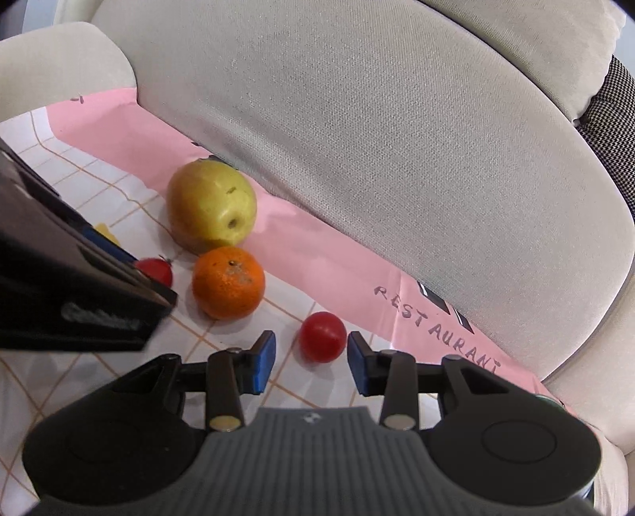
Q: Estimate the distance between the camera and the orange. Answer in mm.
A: 156
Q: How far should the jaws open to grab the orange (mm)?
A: 42
